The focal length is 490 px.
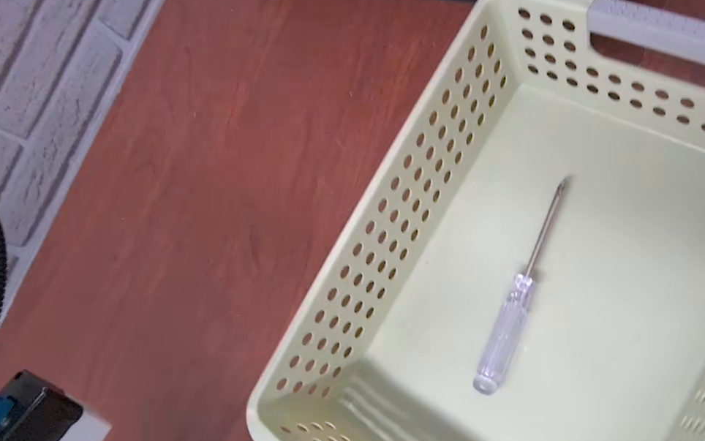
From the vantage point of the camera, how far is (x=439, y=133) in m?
0.329

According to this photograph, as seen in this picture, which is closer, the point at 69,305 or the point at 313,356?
the point at 313,356

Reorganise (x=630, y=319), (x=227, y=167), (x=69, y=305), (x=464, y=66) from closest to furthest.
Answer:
(x=630, y=319) → (x=464, y=66) → (x=227, y=167) → (x=69, y=305)

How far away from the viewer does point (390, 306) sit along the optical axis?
35.6 cm

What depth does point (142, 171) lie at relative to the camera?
56.1cm

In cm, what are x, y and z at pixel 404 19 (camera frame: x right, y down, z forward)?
(5.0, -16.0, 45.1)

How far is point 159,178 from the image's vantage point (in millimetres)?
547

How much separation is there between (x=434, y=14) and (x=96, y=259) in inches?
15.76

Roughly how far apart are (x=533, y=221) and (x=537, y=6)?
123mm

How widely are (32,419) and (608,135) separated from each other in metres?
0.375

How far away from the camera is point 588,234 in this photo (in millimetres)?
305

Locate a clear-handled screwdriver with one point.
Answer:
(510, 308)

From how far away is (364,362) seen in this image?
35.6cm

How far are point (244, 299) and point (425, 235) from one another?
0.569 ft

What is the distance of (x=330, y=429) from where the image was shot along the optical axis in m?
0.324

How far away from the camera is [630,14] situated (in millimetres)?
262

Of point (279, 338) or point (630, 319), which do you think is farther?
point (279, 338)

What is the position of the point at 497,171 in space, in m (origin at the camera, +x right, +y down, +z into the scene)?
(0.107, -0.033, 0.354)
